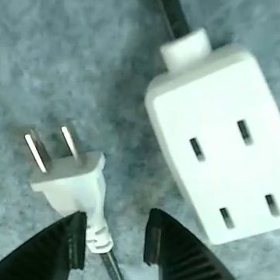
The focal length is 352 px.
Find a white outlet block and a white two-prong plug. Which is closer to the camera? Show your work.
White outlet block: at (227, 141), depth ≈ 9.0 cm
White two-prong plug: at (70, 184), depth ≈ 11.4 cm
Comparison: 9.0 < 11.4
Answer: white outlet block
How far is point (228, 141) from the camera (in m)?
0.090
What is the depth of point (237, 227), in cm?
10.1
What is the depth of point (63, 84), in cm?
10.3
